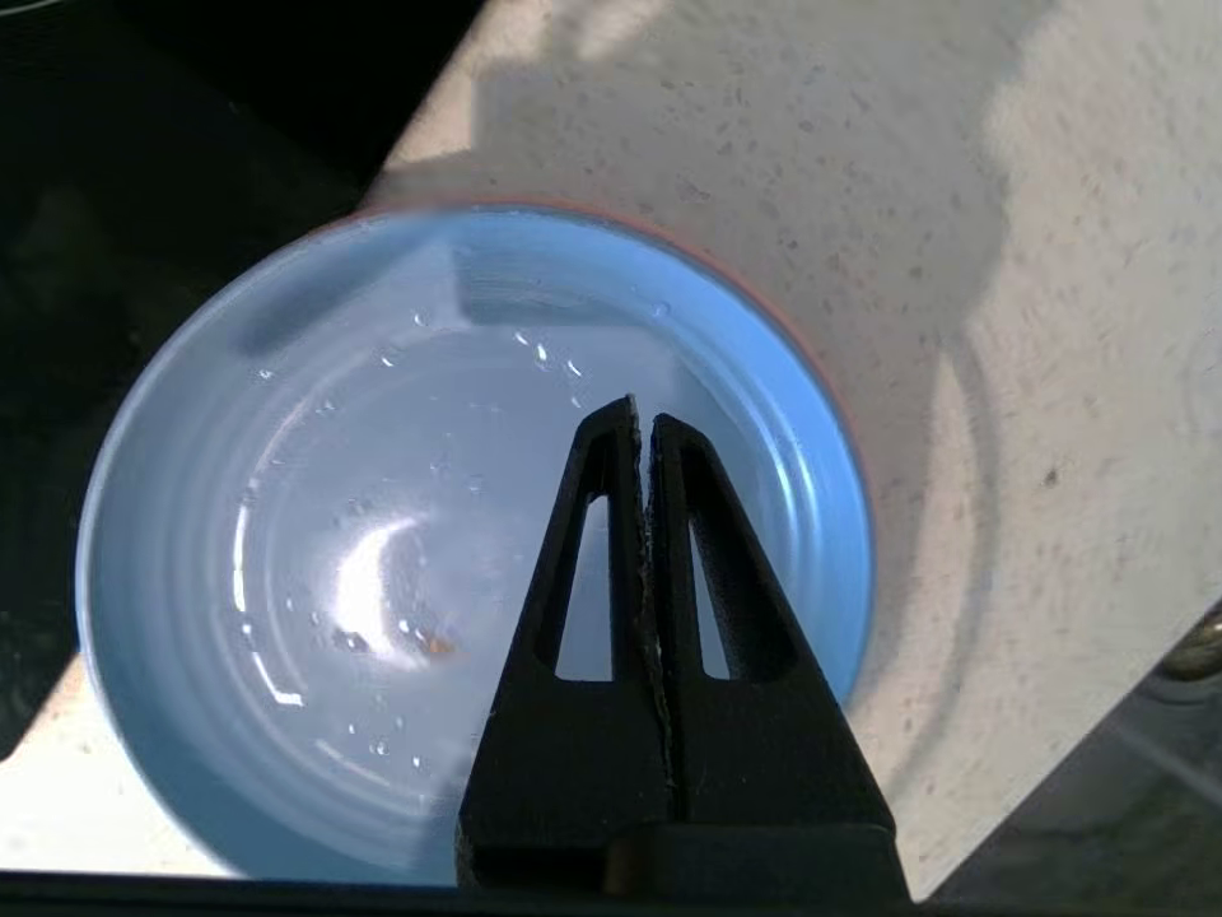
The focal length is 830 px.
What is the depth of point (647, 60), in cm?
20.0
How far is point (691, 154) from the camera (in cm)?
20.9
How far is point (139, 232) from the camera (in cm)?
20.5
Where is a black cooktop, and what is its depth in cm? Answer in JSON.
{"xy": [18, 182], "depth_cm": 19.9}
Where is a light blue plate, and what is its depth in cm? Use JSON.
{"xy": [329, 469], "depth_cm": 22.2}
